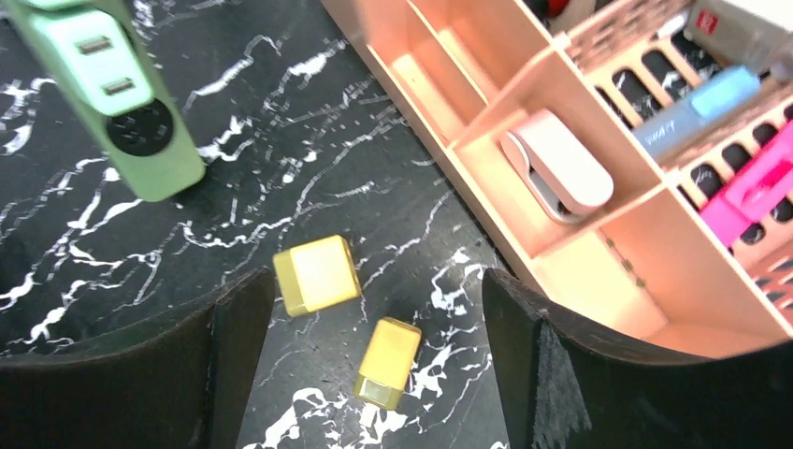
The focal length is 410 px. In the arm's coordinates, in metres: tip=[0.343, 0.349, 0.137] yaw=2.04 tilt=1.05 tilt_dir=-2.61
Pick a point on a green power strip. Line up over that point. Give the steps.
Green power strip: pixel (78, 33)
Where the gripper would land: (403, 286)
Error right in the picture ≈ -0.121 m
Error up in the picture ≈ 0.098 m
Picture right, in the arm's axes = (cos(yaw), sin(yaw)) = (cos(2.04), sin(2.04)) = (-0.452, 0.892)
Picture up, in the arm's axes = (-sin(yaw), cos(yaw)) = (-0.892, -0.452)
Move = error right · picture right + error up · picture up = -0.121 · (-0.452, 0.892) + 0.098 · (-0.892, -0.452) = (-0.033, -0.152) m
Target = tip + move = (0.343, 0.349) + (-0.033, -0.152) = (0.310, 0.197) m
Distance to move = √((-0.033)² + (-0.152)²) = 0.156 m
Lined up to begin with (within 0.02 m)? 0.156 ≥ 0.02, so no
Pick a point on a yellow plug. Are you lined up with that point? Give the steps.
Yellow plug: pixel (315, 268)
Where the gripper would land: (403, 286)
Error right in the picture ≈ -0.051 m
Error up in the picture ≈ 0.010 m
Picture right, in the arm's axes = (cos(yaw), sin(yaw)) = (cos(2.04), sin(2.04)) = (-0.452, 0.892)
Picture up, in the arm's axes = (-sin(yaw), cos(yaw)) = (-0.892, -0.452)
Move = error right · picture right + error up · picture up = -0.051 · (-0.452, 0.892) + 0.010 · (-0.892, -0.452) = (0.014, -0.050) m
Target = tip + move = (0.343, 0.349) + (0.014, -0.050) = (0.357, 0.299) m
Distance to move = √(0.014² + (-0.050)²) = 0.052 m
Lined up (within 0.02 m)? 0.052 ≥ 0.02, so no
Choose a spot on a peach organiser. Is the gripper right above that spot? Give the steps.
Peach organiser: pixel (596, 256)
Where the gripper would land: (403, 286)
Error right in the picture ≈ 0.122 m
Error up in the picture ≈ 0.018 m
Picture right, in the arm's axes = (cos(yaw), sin(yaw)) = (cos(2.04), sin(2.04)) = (-0.452, 0.892)
Picture up, in the arm's axes = (-sin(yaw), cos(yaw)) = (-0.892, -0.452)
Move = error right · picture right + error up · picture up = 0.122 · (-0.452, 0.892) + 0.018 · (-0.892, -0.452) = (-0.071, 0.101) m
Target = tip + move = (0.343, 0.349) + (-0.071, 0.101) = (0.272, 0.450) m
Distance to move = √((-0.071)² + 0.101²) = 0.123 m
Lined up (within 0.02 m)? 0.123 ≥ 0.02, so no
